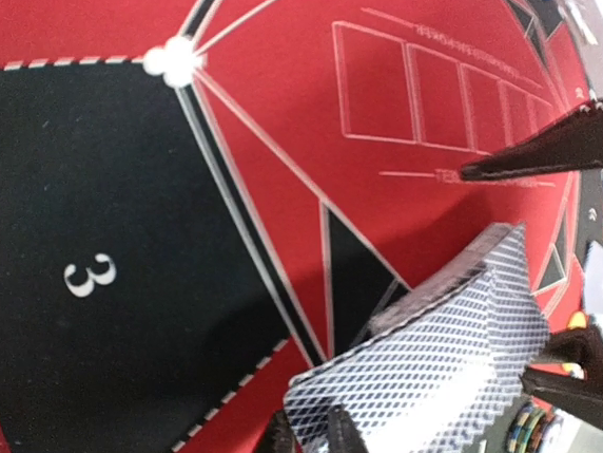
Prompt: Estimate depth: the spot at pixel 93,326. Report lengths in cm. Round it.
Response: Approximately 8cm.

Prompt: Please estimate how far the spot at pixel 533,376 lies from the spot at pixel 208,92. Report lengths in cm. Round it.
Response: It's about 17cm.

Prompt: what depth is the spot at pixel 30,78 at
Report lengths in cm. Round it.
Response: The camera is 7cm from the spot at pixel 30,78.

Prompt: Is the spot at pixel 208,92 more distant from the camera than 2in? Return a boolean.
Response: true

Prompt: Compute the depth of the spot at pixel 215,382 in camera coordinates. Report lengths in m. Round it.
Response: Approximately 0.10m.

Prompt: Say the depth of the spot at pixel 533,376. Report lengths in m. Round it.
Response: 0.13m from the camera.

